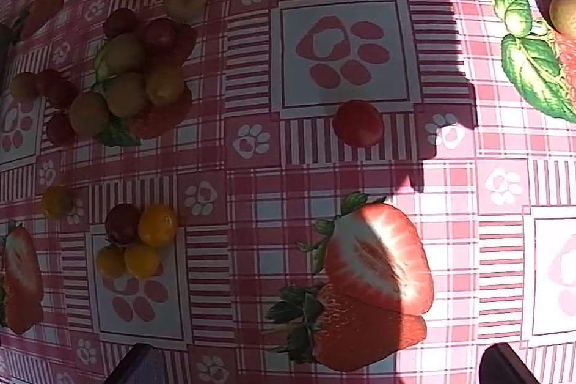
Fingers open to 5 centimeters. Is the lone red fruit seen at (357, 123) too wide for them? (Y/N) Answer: N
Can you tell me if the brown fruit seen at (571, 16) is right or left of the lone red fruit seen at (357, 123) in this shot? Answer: right
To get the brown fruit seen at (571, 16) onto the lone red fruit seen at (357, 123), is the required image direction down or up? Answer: down
